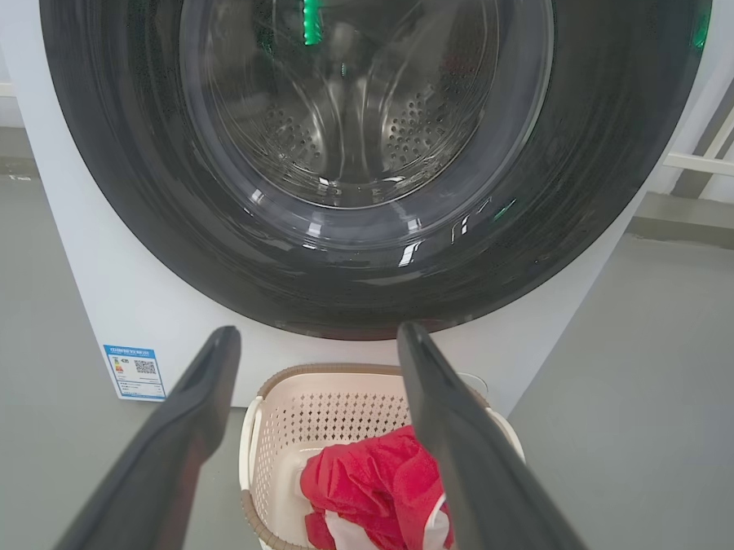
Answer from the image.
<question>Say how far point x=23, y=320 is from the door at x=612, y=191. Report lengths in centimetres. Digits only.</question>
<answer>83.3</answer>
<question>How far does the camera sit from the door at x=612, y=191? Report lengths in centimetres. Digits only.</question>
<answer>37.5</answer>
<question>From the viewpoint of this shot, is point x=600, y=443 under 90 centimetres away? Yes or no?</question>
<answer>Yes</answer>
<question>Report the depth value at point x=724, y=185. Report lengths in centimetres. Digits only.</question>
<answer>137.7</answer>
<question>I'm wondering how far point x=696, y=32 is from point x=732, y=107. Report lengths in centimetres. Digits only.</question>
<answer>125.6</answer>
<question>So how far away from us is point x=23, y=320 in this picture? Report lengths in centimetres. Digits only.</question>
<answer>59.2</answer>
